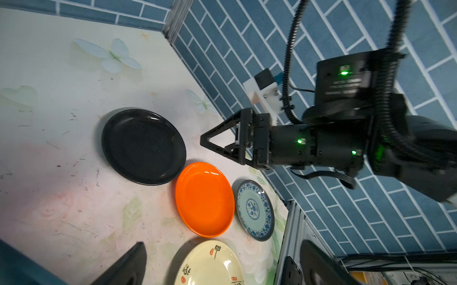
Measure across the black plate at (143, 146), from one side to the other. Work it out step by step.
Physical span ≈ 14.2 cm
Opposite edges: (124, 176), (163, 118)
Span in the image = √((163 − 124)² + (176 − 118)²) = 70 px
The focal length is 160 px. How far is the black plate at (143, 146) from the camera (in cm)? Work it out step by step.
Depth = focal length × physical span / span in the image = 160 × 14.2 / 70 = 32.5 cm
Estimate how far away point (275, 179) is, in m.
0.620
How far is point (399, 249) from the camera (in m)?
0.515
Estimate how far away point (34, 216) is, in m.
0.190
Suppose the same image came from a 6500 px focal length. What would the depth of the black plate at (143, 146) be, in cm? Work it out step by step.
Depth = focal length × physical span / span in the image = 6500 × 14.2 / 70 = 1318.6 cm
